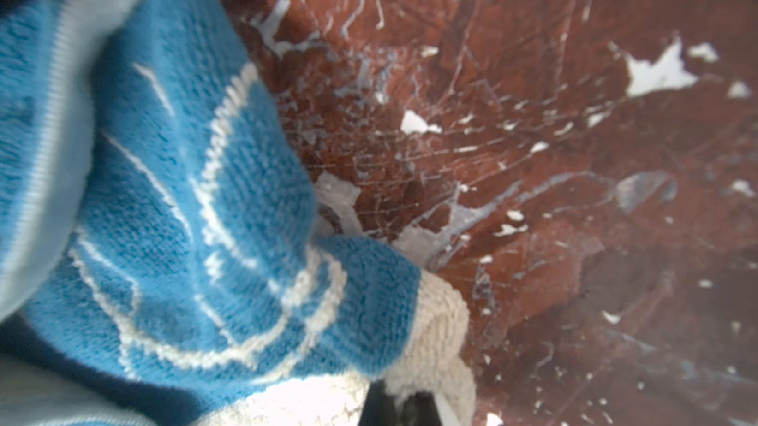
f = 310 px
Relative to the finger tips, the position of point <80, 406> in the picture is lower.
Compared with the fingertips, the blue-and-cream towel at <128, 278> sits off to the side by 0.069 m to the left.
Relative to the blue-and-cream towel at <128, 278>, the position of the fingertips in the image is lower.
